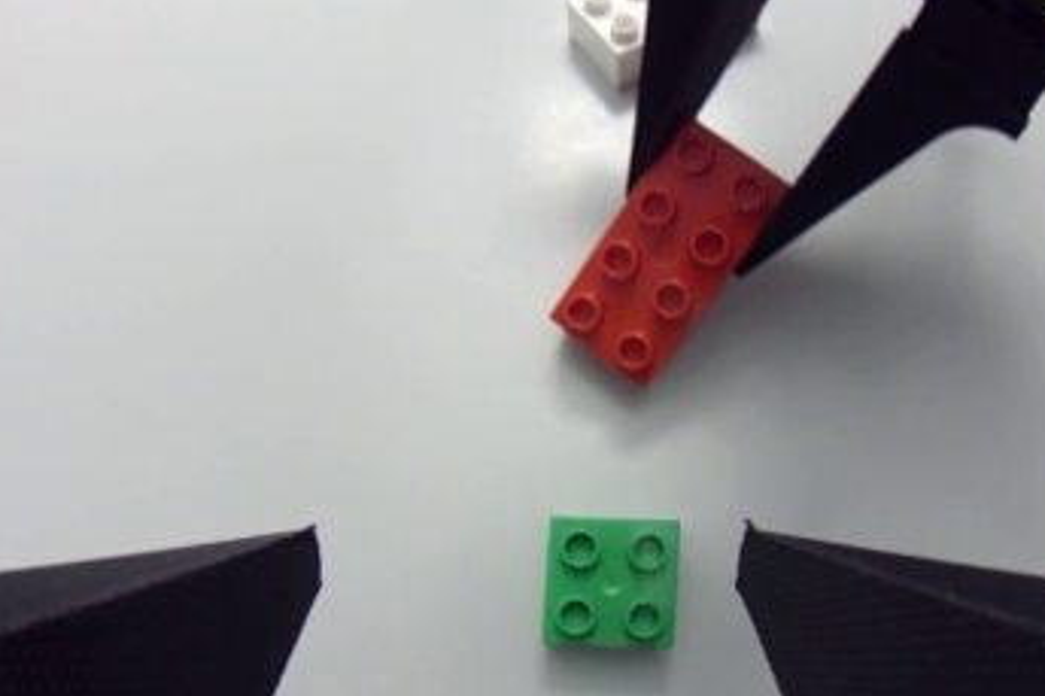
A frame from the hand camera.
More than 60 mm wide: is that true of the green brick @ (x=612, y=582)?
(a) Yes
(b) No
Answer: b
camera to the green brick @ (x=612, y=582) distance pls
(a) 268 mm
(b) 462 mm
(c) 798 mm
(d) 155 mm
Answer: d
How far into the scene is the white brick @ (x=609, y=19), counting from the camera?
(a) 205 mm
(b) 141 mm
Answer: a
